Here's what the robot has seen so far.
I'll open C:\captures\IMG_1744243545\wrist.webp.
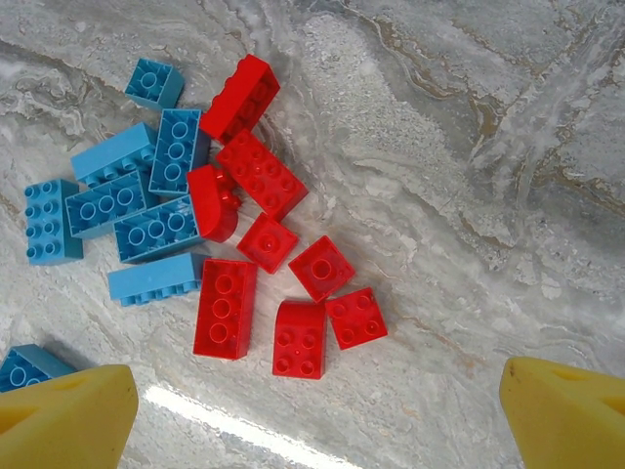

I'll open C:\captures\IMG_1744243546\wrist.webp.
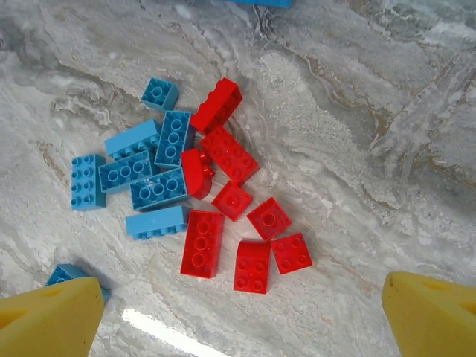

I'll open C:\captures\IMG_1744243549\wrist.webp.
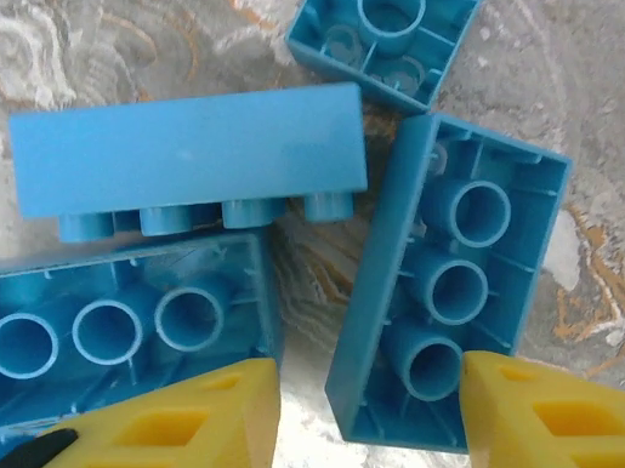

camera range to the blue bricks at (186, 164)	8.5 cm
